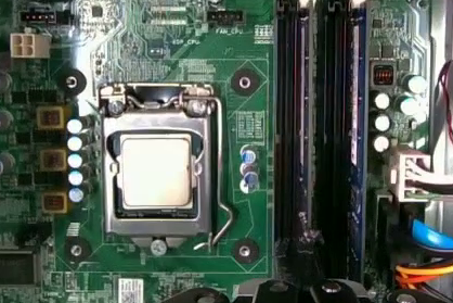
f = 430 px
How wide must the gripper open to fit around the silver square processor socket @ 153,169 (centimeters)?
I'd say 3.0 centimeters.

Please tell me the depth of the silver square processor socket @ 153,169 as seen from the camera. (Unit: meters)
0.183 meters from the camera.

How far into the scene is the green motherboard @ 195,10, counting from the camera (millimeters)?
Somewhere near 184 millimeters.

